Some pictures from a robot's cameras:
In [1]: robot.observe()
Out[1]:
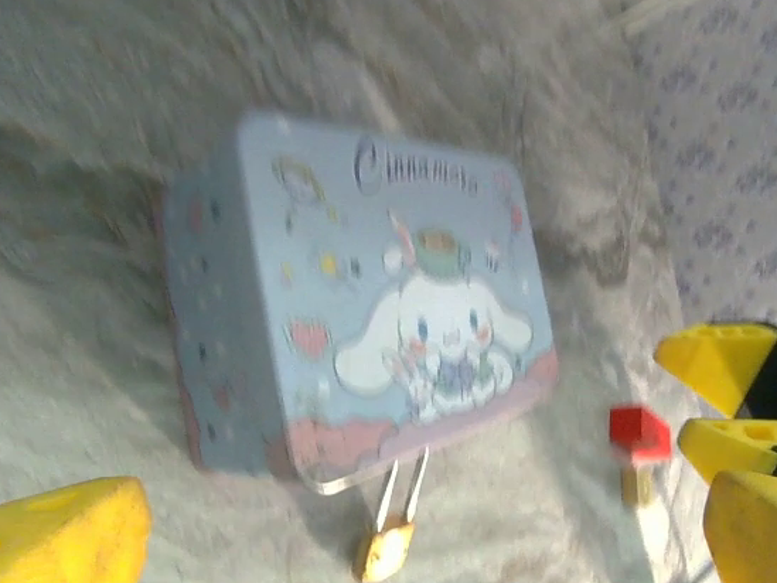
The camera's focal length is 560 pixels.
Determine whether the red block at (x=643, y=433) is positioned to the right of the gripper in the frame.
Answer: yes
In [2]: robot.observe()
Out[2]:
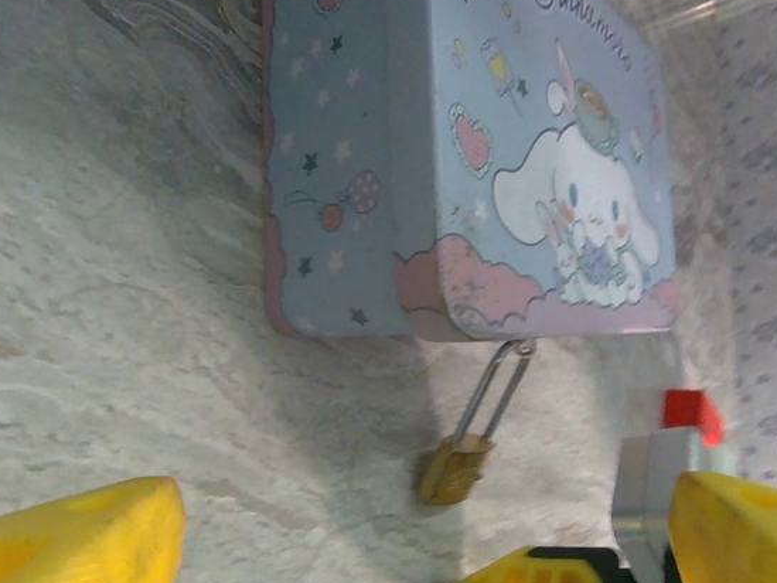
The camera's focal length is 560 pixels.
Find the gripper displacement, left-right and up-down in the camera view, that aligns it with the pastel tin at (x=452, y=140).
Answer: right by 0.7 cm, then up by 4.8 cm
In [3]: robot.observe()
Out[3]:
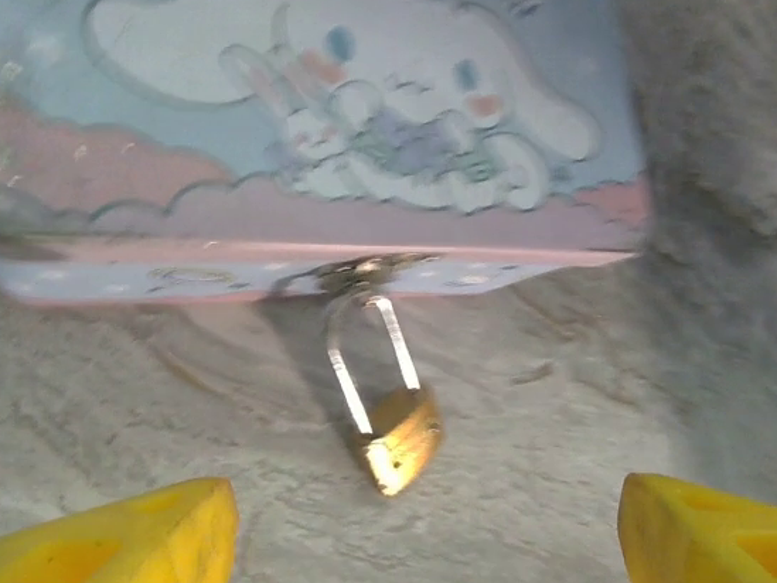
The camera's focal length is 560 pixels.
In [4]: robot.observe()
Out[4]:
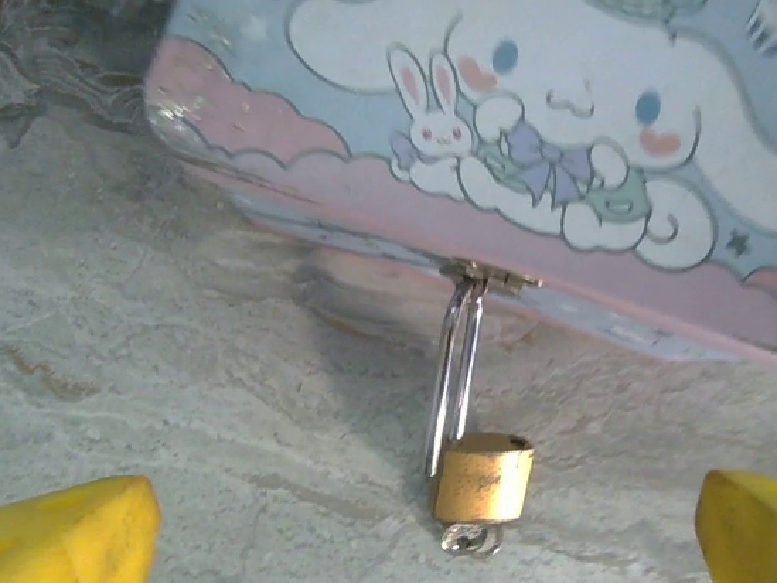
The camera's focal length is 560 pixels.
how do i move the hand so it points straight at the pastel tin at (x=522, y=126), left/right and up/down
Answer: right by 2.2 cm, then up by 5.3 cm
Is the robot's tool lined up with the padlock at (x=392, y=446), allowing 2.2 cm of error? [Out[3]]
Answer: no
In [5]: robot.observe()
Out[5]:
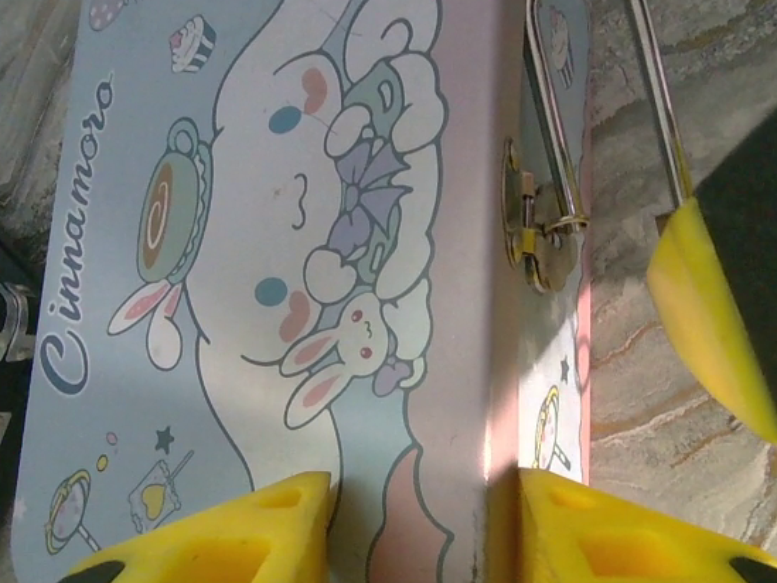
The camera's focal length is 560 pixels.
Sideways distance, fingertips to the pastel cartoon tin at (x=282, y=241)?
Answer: left by 2.8 cm
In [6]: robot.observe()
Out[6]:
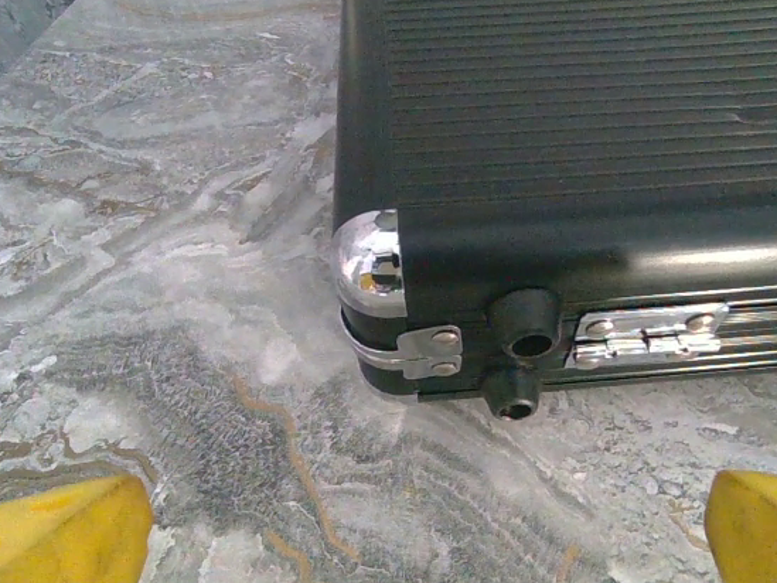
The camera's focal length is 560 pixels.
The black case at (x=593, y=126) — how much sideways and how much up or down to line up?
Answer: right by 3.6 cm, then up by 5.3 cm
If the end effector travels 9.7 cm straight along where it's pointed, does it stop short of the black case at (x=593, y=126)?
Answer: no
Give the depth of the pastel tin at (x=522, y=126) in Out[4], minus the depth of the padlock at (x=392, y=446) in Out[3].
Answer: -4.6 cm
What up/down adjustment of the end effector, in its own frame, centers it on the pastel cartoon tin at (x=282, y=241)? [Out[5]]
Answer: up by 3.5 cm
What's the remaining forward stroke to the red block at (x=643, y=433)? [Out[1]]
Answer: 30.7 cm
